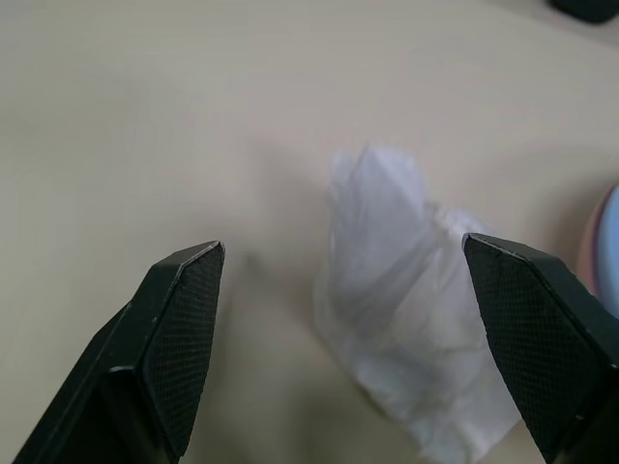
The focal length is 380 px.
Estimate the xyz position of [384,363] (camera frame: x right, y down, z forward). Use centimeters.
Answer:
(2.3, 3.9, 11.2)

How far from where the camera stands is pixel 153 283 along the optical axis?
0.070 m

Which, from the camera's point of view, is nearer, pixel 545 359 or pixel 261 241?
pixel 545 359

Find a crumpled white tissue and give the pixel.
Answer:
[411,310]

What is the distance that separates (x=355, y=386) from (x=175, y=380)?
59 millimetres

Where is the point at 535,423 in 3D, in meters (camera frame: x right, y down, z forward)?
(0.042, 0.035, 0.069)

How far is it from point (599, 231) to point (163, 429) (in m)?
0.149

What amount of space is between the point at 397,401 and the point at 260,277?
2.14 inches

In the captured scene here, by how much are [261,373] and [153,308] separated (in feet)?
0.167

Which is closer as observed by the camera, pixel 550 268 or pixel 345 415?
pixel 550 268

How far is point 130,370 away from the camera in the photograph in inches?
2.19

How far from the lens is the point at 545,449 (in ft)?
0.217

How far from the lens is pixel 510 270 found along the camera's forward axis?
0.078m

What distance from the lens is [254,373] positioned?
0.105 metres

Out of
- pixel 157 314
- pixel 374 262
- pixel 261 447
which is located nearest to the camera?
pixel 157 314

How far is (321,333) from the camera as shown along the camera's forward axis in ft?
0.384

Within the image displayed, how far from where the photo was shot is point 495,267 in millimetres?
84

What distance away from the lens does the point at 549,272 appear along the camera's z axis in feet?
0.232
